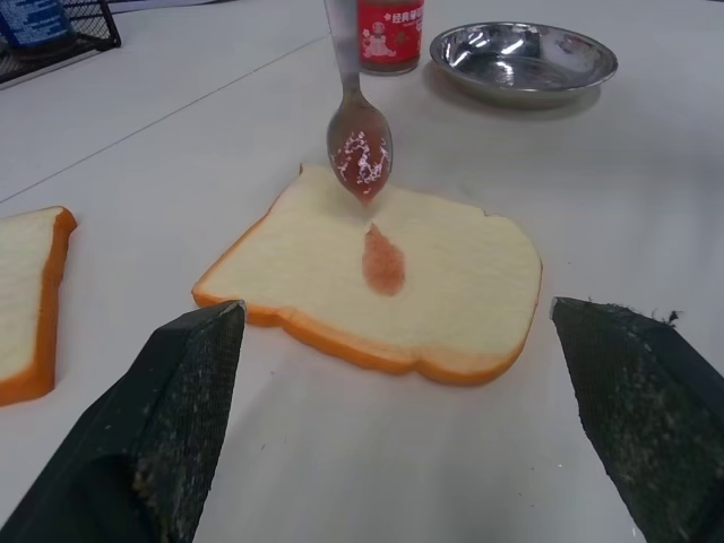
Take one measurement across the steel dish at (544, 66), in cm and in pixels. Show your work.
Real size ~ 13.4 cm
Edges: (430, 54), (612, 74)
Apparent size = sqrt((612 - 430)**2 + (74 - 54)**2) = 183 px
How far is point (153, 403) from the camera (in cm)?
6.1
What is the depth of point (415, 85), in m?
0.360
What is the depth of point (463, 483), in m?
0.143
